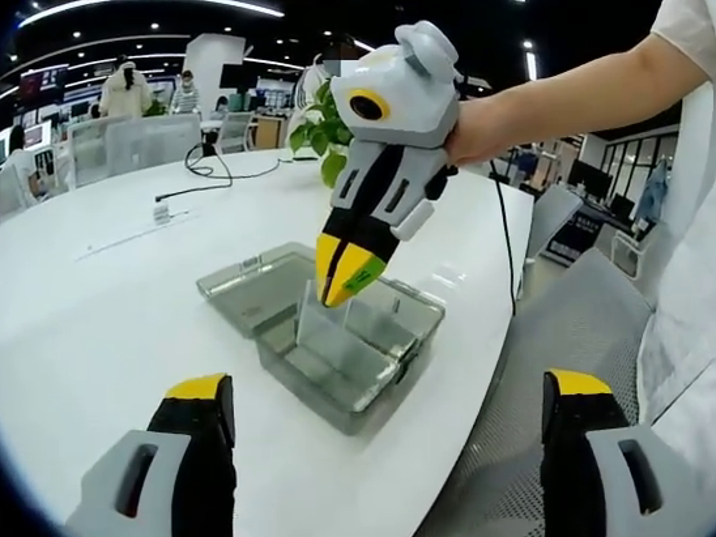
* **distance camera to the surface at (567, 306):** 25.7 cm.
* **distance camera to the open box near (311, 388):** 18.7 cm.
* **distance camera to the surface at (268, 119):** 416.8 cm.
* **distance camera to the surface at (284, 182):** 76.0 cm.
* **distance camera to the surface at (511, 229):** 73.3 cm.
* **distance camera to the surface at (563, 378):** 8.2 cm.
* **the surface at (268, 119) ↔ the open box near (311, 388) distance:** 505.3 cm.
